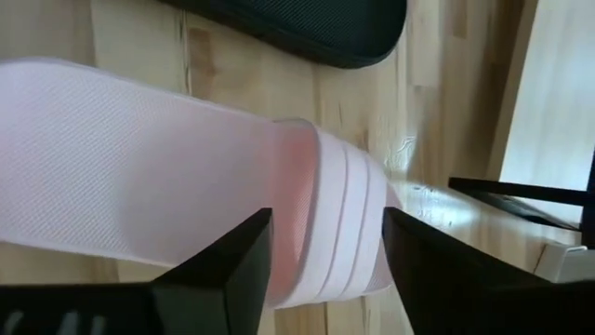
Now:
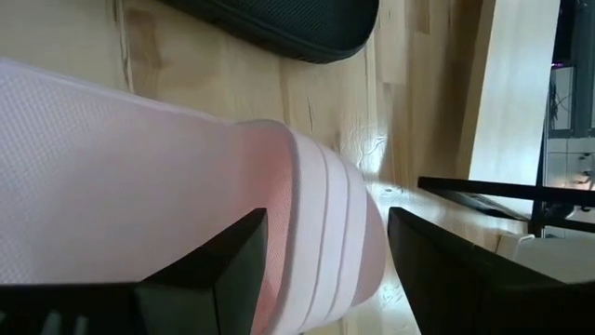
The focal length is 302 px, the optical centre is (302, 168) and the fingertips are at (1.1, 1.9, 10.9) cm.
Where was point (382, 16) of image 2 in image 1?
[414, 22]
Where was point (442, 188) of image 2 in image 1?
[475, 189]
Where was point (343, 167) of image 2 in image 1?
[365, 166]
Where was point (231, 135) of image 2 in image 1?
[266, 132]
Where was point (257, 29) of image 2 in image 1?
[292, 41]
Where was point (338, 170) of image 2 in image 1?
[359, 169]
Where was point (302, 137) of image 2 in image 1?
[328, 135]
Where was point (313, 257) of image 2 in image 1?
[329, 246]
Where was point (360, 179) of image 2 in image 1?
[382, 178]
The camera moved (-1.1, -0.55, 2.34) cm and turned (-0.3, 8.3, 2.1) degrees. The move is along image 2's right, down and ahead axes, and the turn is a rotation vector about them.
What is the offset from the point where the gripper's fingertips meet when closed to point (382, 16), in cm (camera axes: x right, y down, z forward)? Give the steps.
Same point in image 1: (414, 22)
Lens distortion: small
With the camera's turn undone = (414, 22) rotated by (0.3, -8.3, -2.1) degrees = (362, 23)
Disparity in x = 362 − 382 = -20 px
Pixels from centre = 362 − 302 = 60 px
Depth = (focal length × move right − pixels from centre × move ahead) ÷ disparity = (302 × (-1.1) − 60 × 2.34) ÷ (-20) = (-332.2 − 140.4) ÷ (-20) = -472.6 ÷ (-20) = 23.6 cm
Right of the camera = (x − centre x) × depth ÷ focal length = (382 − 302) × 23.6 ÷ 302 = 6.3 cm
Down from the camera = (y − centre y) × depth ÷ focal length = (16 − 168) × 23.6 ÷ 302 = -11.9 cm
From the fingertips = (right, down, depth) − fingertips = (6.3, -11.9, 23.6) − (1.1, 1.9, 10.9) = (5.2, -13.8, 12.7) cm
Between the fingers? no
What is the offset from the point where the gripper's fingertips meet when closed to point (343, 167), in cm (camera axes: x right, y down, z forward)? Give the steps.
Same point in image 1: (365, 166)
Lens distortion: small
With the camera's turn undone = (365, 166) rotated by (0.3, -8.3, -2.1) degrees = (320, 163)
Disparity in x = 320 − 343 = -23 px
Pixels from centre = 320 − 302 = 18 px
Depth = (focal length × move right − pixels from centre × move ahead) ÷ disparity = (302 × (-1.1) − 18 × 2.34) ÷ (-23) = (-332.2 − 42.12) ÷ (-23) = -374.32 ÷ (-23) = 16.3 cm
Right of the camera = (x − centre x) × depth ÷ focal length = (343 − 302) × 16.3 ÷ 302 = 2.2 cm
Down from the camera = (y − centre y) × depth ÷ focal length = (167 − 168) × 16.3 ÷ 302 = -0.1 cm
From the fingertips = (right, down, depth) − fingertips = (2.2, -0.1, 16.3) − (1.1, 1.9, 10.9) = (1.1, -2.0, 5.4) cm
Between the fingers? no
